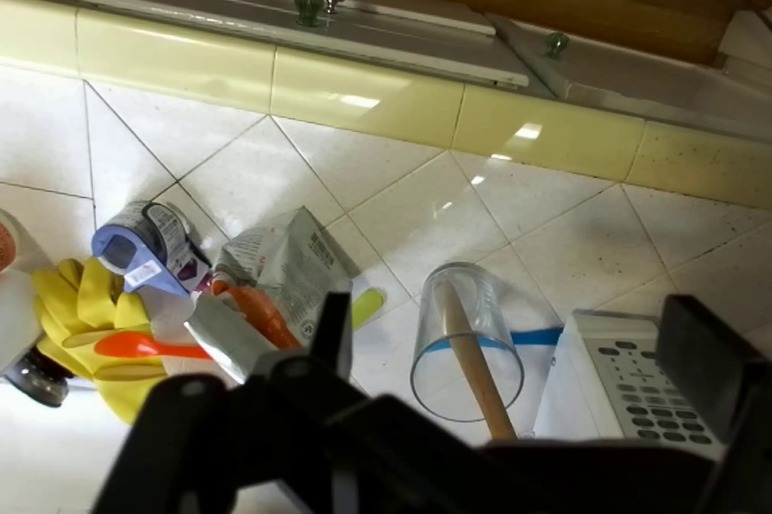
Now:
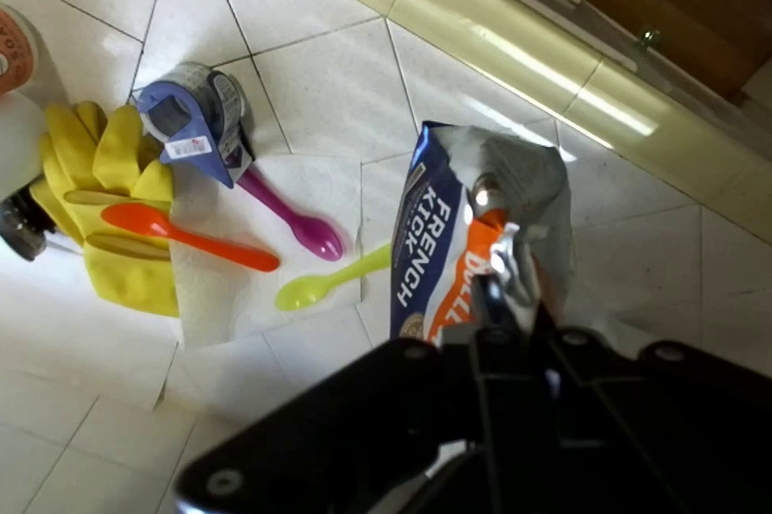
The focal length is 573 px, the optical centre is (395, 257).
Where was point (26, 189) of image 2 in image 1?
[34, 347]
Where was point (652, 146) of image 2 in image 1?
[546, 145]
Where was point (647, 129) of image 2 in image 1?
[533, 132]
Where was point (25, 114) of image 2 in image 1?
[20, 284]
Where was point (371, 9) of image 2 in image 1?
[256, 112]
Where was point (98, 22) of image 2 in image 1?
[55, 194]
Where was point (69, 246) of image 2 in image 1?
[89, 385]
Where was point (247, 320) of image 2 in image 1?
hidden
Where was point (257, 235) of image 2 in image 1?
hidden
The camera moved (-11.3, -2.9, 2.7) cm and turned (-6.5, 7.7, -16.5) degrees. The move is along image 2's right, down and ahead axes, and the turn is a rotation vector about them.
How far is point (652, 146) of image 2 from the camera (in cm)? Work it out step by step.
Same point in image 1: (546, 145)
Lens distortion: small
Corrected for the turn = (546, 145) rotated by (6.5, -7.7, 16.5) degrees = (504, 118)
Parallax in x = 504 - 652 = -148 px
Pixels from centre = 504 - 395 = 109 px
Depth = (focal length * move right - pixels from centre * move ahead) / parallax = (573 * (-11.3) - 109 * 2.7) / (-148) = (-6474.9 - 294.3) / (-148) = -6769.2 / (-148) = 45.7 cm
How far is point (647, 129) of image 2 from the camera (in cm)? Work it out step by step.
Same point in image 1: (533, 132)
Lens distortion: small
Corrected for the turn = (533, 132) rotated by (6.5, -7.7, 16.5) degrees = (496, 101)
Parallax in x = 496 - 647 = -151 px
Pixels from centre = 496 - 395 = 101 px
Depth = (focal length * move right - pixels from centre * move ahead) / parallax = (573 * (-11.3) - 101 * 2.7) / (-151) = (-6474.9 - 272.7) / (-151) = -6747.6 / (-151) = 44.7 cm
